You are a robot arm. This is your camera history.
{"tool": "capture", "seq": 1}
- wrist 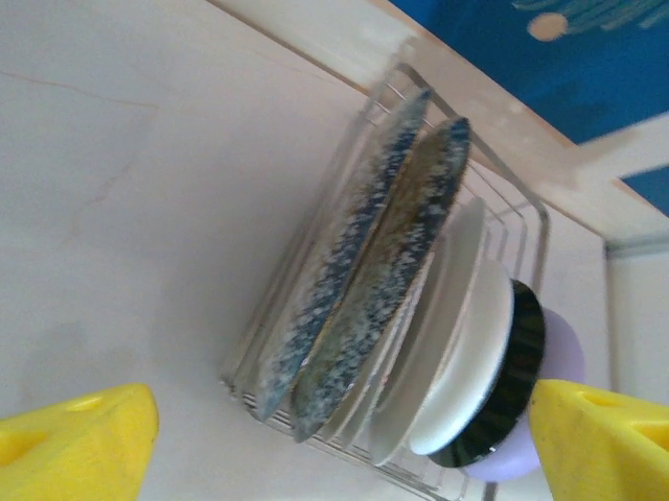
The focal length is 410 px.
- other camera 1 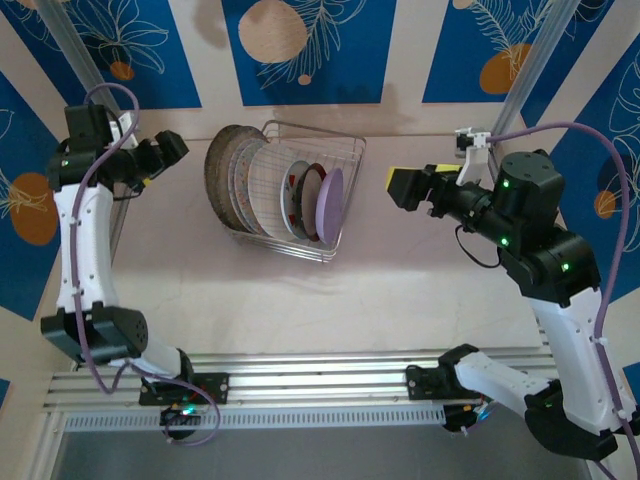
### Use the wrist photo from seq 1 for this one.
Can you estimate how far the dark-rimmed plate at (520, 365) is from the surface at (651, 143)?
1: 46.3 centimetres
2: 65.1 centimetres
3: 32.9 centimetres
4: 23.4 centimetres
1

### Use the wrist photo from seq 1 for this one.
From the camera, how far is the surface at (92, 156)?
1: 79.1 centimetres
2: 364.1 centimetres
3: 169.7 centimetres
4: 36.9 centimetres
4

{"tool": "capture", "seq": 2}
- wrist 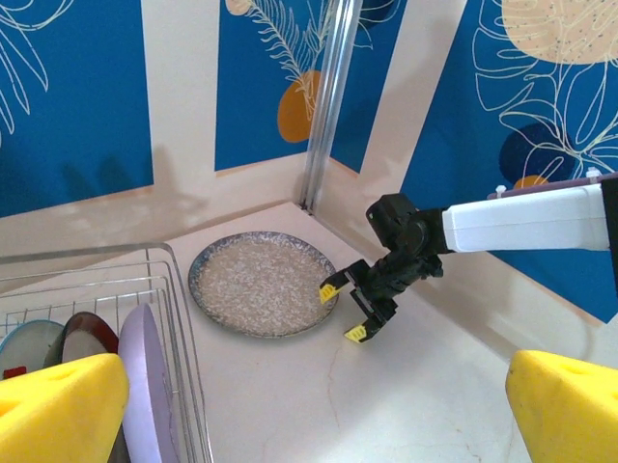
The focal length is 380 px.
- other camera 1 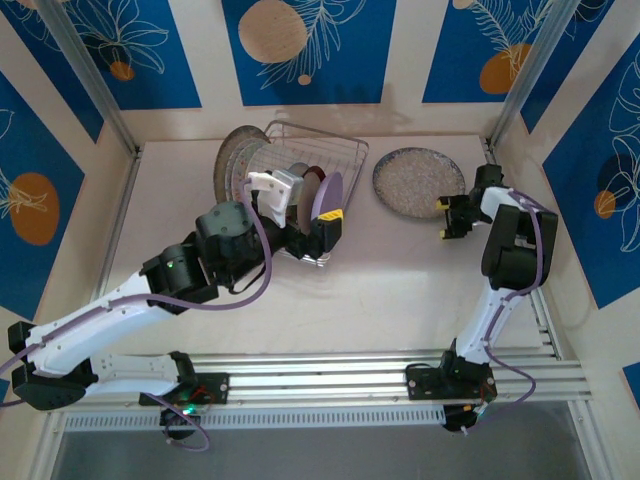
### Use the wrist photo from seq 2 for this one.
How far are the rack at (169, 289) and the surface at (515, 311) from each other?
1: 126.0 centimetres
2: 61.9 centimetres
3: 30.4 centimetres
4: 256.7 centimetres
2

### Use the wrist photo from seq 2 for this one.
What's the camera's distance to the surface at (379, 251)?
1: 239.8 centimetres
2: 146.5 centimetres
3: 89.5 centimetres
3

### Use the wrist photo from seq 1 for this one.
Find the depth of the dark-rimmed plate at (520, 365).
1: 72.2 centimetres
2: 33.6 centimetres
2

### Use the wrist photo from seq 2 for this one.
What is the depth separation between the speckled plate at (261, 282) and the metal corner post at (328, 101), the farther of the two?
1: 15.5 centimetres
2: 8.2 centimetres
1

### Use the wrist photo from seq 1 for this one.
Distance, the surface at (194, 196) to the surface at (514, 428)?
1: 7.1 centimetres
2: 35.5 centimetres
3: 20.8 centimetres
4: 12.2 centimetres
2

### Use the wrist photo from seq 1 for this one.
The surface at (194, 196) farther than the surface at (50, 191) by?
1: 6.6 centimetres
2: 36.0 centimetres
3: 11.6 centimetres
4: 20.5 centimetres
1

